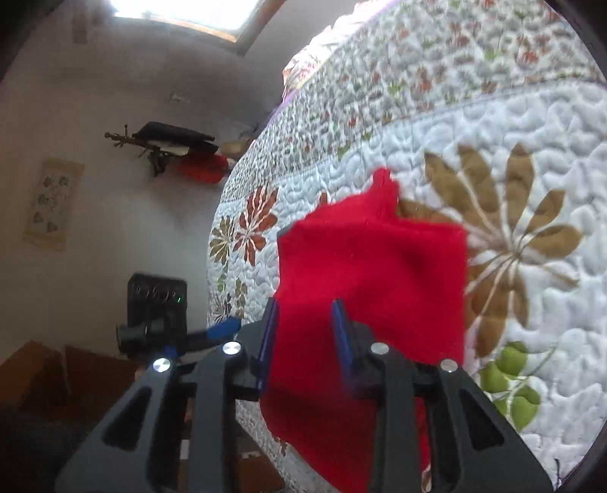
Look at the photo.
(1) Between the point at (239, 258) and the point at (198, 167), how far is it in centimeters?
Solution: ~177.5 centimetres
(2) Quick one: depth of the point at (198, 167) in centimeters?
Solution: ~183.1 centimetres
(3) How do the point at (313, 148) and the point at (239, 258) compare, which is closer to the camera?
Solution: the point at (313, 148)
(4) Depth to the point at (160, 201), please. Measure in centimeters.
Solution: ~181.3 centimetres
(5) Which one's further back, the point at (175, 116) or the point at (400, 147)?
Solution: the point at (175, 116)
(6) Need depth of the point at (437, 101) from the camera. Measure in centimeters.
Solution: ~12.3 centimetres
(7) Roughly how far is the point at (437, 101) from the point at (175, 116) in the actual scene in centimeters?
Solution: ~244.3 centimetres
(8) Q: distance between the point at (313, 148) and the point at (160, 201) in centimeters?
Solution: ~207.3 centimetres
